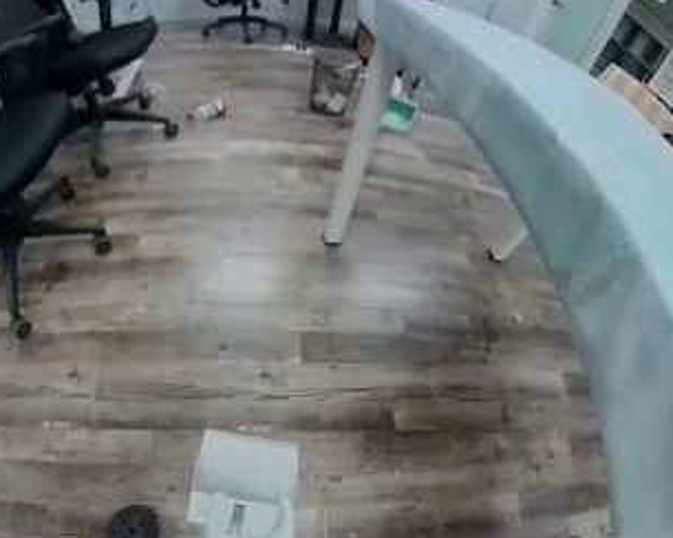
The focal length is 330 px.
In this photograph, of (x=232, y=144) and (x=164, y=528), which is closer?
(x=164, y=528)

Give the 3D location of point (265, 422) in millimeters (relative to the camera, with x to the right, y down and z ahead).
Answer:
(-168, 375, 756)

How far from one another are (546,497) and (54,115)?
5.838ft

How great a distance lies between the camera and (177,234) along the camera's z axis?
1.08m

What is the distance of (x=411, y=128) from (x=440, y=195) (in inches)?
22.41

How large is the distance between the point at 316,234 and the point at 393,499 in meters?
0.88

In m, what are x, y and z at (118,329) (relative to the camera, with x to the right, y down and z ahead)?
(-0.613, 0.137, 0.814)

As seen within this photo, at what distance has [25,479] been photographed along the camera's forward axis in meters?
0.48

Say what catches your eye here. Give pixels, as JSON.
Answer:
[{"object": "dustpan", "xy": [252, 479]}]

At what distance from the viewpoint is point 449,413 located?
35.89 inches

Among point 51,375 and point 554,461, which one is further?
point 554,461

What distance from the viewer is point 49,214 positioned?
103.8 centimetres

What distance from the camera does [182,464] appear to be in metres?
0.63

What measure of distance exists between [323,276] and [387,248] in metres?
0.29

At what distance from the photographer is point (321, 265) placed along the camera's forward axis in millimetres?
1129

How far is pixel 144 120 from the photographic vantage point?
1.36 metres

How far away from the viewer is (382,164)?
162.0 centimetres

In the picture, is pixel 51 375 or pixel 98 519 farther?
pixel 51 375
